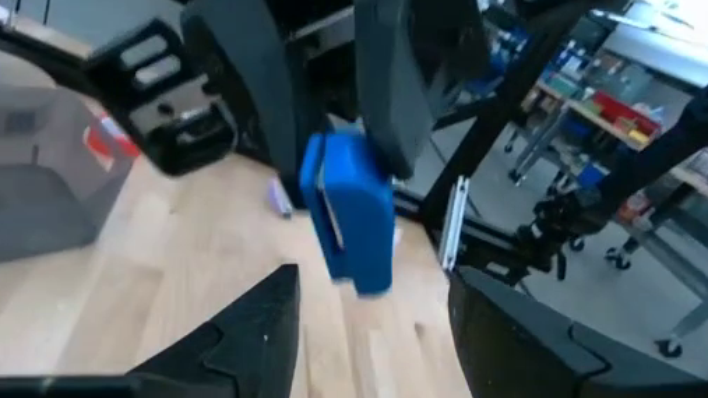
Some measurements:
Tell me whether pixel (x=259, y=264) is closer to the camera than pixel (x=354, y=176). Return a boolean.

False

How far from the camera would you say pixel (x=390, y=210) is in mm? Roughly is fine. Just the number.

91

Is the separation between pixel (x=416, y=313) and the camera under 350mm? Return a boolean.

False

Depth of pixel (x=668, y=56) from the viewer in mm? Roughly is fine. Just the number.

4474

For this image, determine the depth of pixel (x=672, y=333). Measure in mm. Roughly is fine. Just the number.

3247

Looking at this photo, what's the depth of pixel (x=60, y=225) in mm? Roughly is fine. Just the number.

347

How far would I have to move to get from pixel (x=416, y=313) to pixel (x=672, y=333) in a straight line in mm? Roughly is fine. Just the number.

3531

